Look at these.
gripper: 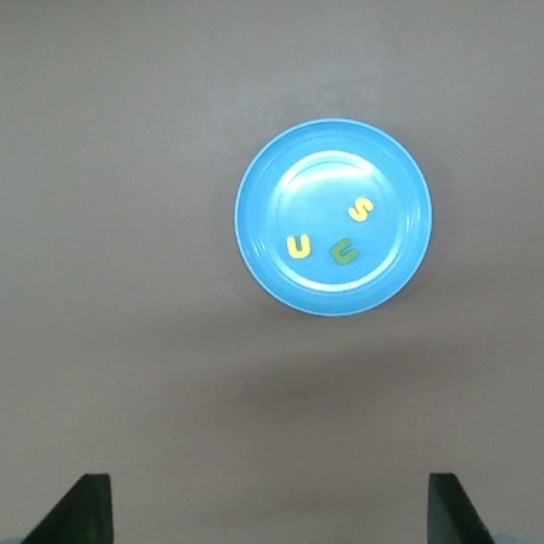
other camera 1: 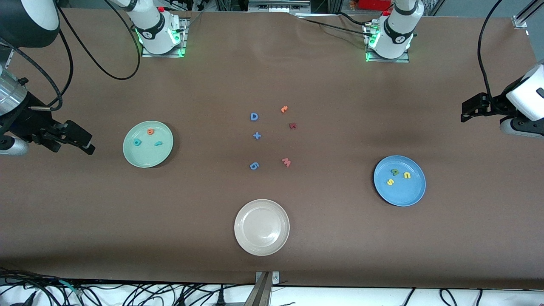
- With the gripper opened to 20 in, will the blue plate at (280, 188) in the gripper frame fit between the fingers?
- yes
